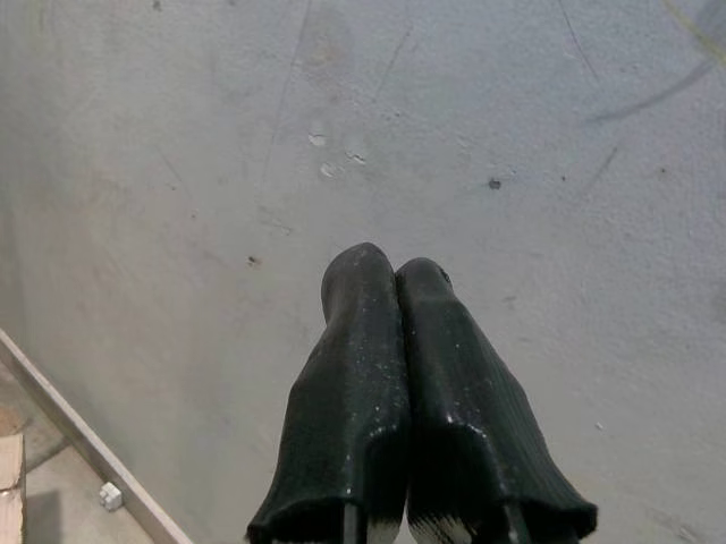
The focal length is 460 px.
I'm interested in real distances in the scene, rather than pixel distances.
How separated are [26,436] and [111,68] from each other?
758mm

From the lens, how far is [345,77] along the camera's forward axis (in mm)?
348

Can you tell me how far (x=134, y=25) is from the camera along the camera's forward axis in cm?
47.0

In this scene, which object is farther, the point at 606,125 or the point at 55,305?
the point at 55,305

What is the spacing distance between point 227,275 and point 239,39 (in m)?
0.233

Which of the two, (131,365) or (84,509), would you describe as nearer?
(131,365)

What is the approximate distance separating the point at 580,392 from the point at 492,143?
179 millimetres

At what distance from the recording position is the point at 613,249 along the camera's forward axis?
0.278m

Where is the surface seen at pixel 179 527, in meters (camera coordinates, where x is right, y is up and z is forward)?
(-0.310, -0.436, 0.773)

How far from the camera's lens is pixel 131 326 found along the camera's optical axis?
2.170ft

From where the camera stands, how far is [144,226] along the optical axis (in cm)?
56.6

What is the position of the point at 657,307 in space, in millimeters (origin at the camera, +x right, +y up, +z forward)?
(175, -23, 274)

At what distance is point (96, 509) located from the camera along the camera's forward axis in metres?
0.833

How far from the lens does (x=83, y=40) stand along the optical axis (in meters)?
0.528

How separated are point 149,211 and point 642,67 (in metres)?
0.510

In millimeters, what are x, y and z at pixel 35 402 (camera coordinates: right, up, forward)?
(-663, -271, 928)

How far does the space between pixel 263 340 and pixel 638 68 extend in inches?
15.70

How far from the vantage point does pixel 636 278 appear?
0.904ft

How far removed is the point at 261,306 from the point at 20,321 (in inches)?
27.97

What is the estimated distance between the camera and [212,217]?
48.3cm

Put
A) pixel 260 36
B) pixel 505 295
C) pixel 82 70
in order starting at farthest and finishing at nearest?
pixel 82 70
pixel 260 36
pixel 505 295

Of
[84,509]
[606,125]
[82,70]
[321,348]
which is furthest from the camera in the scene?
[84,509]

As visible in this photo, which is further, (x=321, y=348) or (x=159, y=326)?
(x=159, y=326)
